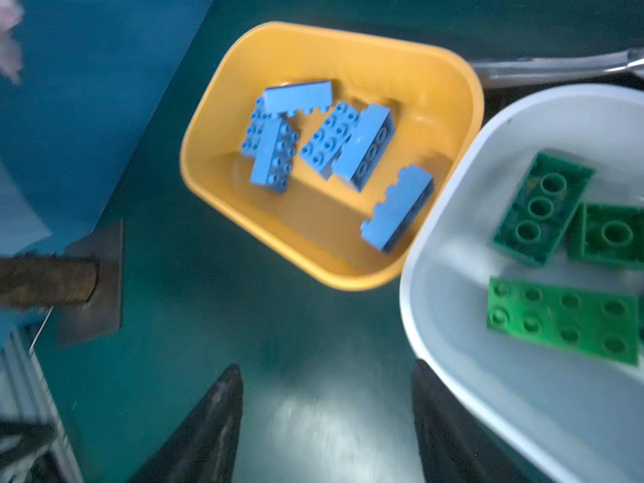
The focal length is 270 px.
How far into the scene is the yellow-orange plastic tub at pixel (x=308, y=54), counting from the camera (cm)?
24.5 centimeters

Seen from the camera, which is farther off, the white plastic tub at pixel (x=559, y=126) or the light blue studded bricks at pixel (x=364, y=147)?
The light blue studded bricks

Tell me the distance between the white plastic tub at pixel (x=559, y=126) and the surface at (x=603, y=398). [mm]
152 millimeters

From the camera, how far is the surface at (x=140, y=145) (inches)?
15.9 inches

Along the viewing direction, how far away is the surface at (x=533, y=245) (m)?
0.173 meters

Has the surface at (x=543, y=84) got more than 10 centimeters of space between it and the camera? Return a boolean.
True

